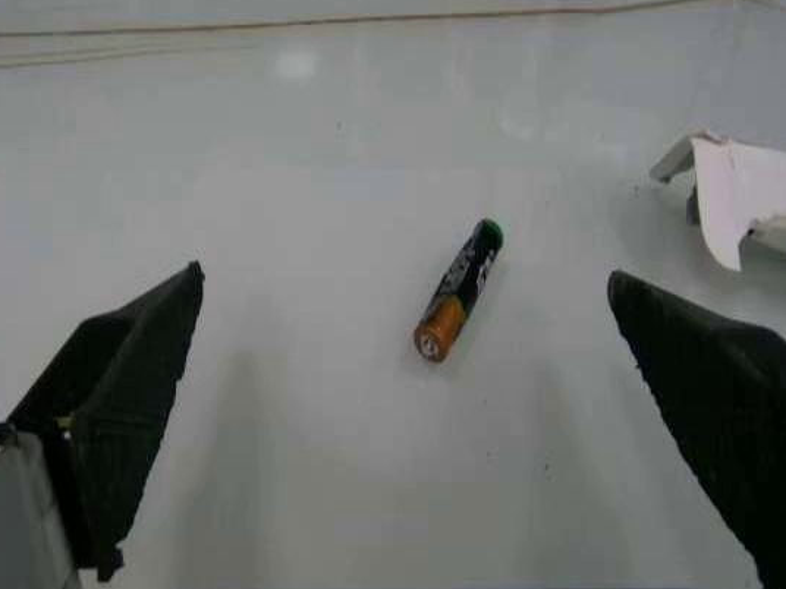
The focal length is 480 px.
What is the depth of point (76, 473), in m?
0.069
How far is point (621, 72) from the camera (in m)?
0.195
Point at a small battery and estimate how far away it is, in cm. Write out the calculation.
Pixel: (456, 293)
Edge pixels: (424, 356), (495, 223)
Span in pixels = sqrt((495 - 424)^2 + (356 - 223)^2) = 151 px
Real span: about 4.2 cm
Distance = focal length * real span / span in pixels = 480 * 4.2 / 151 = 13.4 cm
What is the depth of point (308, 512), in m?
0.097
